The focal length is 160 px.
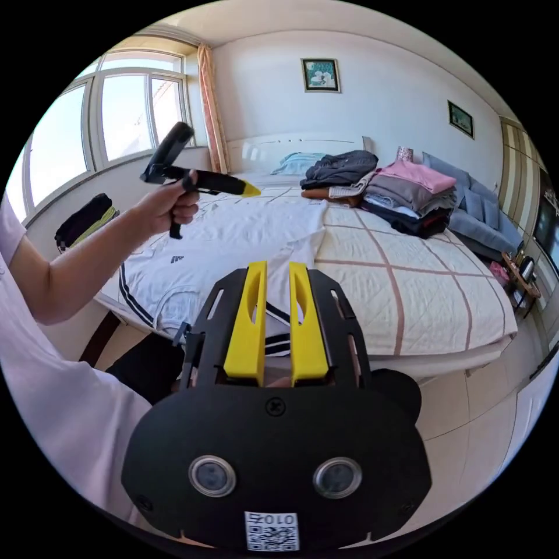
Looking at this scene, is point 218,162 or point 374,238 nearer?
point 374,238

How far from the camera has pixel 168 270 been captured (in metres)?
0.339

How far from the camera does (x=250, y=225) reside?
457 millimetres

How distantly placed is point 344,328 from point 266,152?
91.83 inches

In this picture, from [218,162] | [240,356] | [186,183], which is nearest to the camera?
[240,356]

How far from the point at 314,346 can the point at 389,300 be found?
0.784 ft

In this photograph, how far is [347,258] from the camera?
31.7 centimetres

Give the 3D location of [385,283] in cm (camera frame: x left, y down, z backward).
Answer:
(-19.3, -0.6, -26.0)

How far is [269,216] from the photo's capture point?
512mm

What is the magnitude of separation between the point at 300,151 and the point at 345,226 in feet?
6.056

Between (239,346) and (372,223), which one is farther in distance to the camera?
(372,223)

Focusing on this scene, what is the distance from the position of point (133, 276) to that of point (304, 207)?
61.4 cm

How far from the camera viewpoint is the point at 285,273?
0.297 m

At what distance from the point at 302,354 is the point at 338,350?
0.016 m

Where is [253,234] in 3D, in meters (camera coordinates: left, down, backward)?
(0.068, -0.137, -0.413)

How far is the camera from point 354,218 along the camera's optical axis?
48.7 centimetres

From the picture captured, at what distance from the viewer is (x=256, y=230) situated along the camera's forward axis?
430 mm

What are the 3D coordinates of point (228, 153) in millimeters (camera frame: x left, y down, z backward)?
(682, -1773, -1697)

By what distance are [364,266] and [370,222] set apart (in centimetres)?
27.0

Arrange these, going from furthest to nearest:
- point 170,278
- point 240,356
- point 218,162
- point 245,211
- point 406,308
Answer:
point 218,162 > point 245,211 > point 170,278 > point 406,308 > point 240,356

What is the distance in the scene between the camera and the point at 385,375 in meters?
0.213

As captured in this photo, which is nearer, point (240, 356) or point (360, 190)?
point (240, 356)

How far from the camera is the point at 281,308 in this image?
0.833 feet
